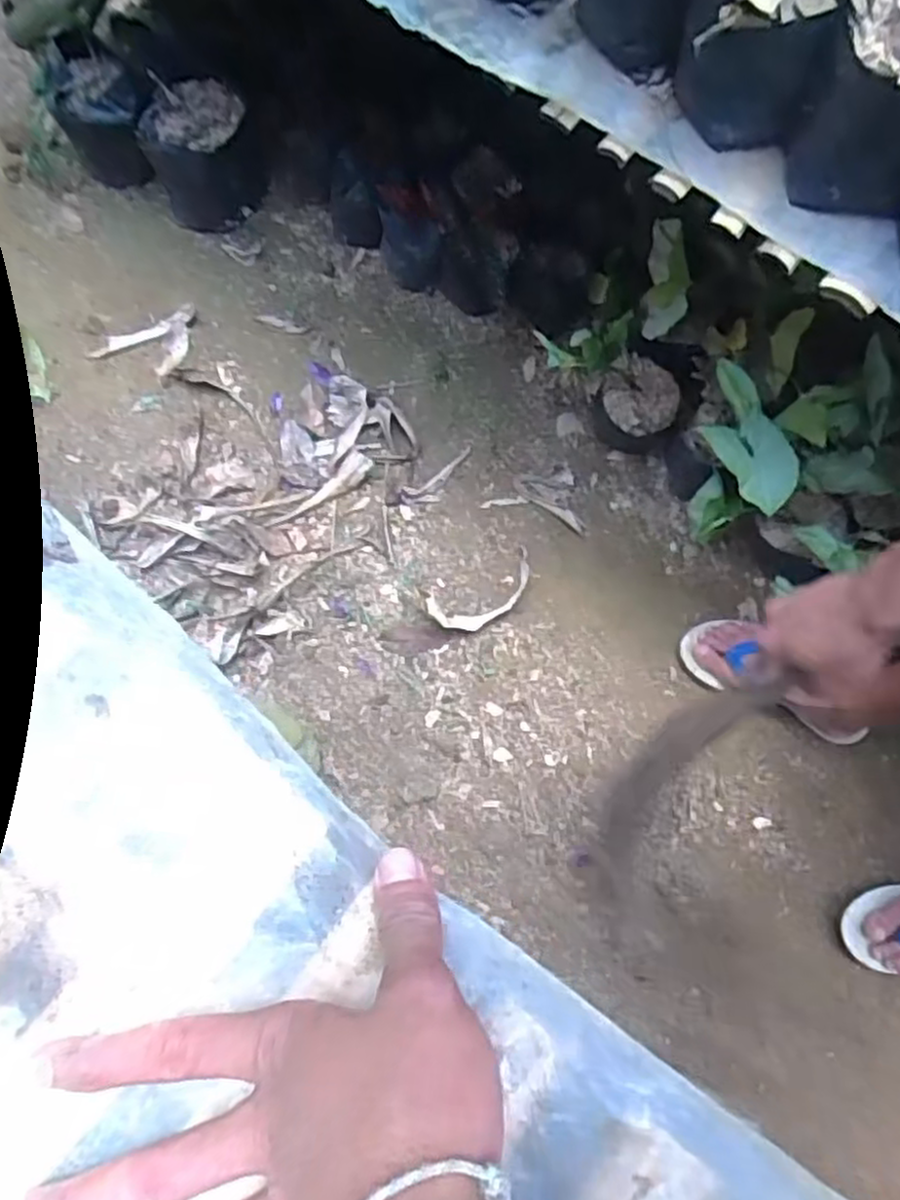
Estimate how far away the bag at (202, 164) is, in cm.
125.6
